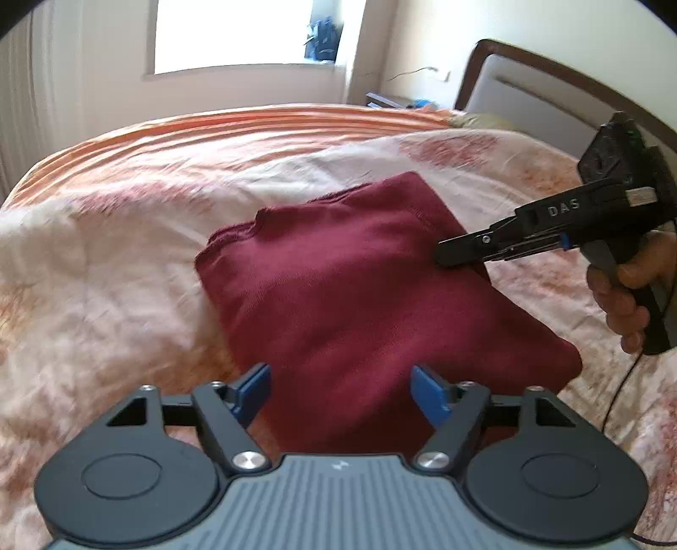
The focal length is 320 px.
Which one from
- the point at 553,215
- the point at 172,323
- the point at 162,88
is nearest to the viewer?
the point at 553,215

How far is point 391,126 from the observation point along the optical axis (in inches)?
39.99

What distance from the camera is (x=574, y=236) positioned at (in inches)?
6.35

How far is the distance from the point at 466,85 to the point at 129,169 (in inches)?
68.94

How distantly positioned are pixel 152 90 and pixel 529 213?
2348 mm

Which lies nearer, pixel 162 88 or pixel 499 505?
pixel 499 505

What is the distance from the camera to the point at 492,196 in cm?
47.9

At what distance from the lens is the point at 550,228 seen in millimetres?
158

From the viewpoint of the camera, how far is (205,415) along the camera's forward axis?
0.250ft

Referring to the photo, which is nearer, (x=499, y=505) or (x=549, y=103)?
(x=499, y=505)

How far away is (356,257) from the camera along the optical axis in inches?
8.08

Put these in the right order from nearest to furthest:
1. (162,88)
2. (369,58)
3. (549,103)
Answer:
(549,103), (162,88), (369,58)

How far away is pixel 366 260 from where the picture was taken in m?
0.204

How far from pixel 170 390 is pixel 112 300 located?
4.02 inches

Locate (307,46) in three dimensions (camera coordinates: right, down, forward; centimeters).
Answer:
(-31.4, -218.3, 213.3)

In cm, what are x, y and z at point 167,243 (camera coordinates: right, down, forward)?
(-16.8, -4.7, 26.4)

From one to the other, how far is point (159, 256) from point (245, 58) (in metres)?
2.543

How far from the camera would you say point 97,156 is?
67.2cm

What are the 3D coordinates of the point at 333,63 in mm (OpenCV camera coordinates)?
(-80, -1902, 2097)

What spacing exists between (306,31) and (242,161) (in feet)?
7.871

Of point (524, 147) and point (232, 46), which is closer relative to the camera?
point (524, 147)

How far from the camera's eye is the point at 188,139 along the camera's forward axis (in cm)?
78.0

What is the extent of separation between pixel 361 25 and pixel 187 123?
1855 millimetres
